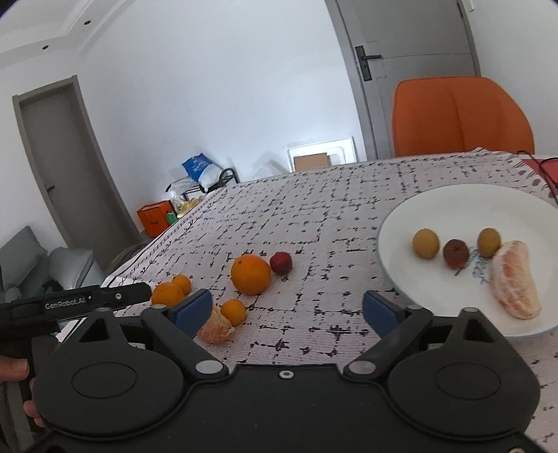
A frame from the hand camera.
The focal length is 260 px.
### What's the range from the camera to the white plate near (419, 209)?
24.4cm

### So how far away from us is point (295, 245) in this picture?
30.5cm

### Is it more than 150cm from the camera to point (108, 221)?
Yes

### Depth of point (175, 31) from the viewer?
142.6cm

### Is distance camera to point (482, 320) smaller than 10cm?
Yes

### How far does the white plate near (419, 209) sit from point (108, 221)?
279.3cm

